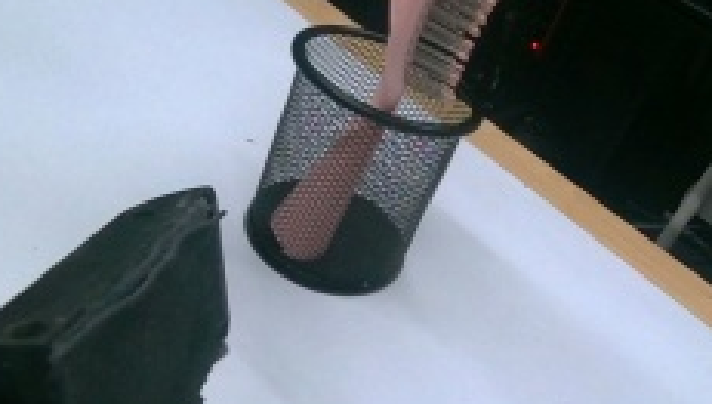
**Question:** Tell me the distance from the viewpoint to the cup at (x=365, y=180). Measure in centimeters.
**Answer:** ~28.8 cm.

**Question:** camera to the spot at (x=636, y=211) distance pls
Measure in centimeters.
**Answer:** ~190.2 cm.

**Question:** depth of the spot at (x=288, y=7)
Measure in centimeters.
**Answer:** ~59.5 cm.

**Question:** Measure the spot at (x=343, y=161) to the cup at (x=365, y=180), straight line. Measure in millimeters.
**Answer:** ~12 mm.

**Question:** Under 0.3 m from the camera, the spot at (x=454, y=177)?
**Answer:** No.

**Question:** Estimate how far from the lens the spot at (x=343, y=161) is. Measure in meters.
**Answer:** ~0.285 m.

